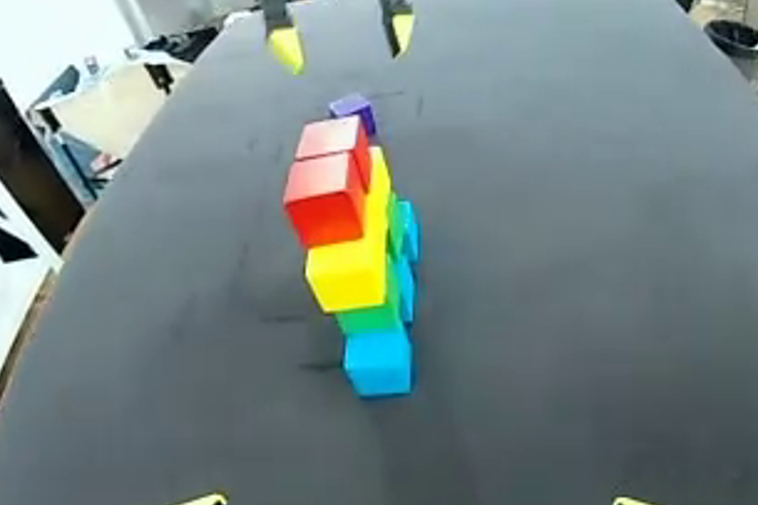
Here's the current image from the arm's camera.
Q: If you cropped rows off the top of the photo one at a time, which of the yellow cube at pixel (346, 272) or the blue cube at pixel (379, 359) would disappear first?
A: The yellow cube.
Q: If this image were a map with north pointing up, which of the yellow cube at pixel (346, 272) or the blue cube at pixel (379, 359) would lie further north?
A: The yellow cube.
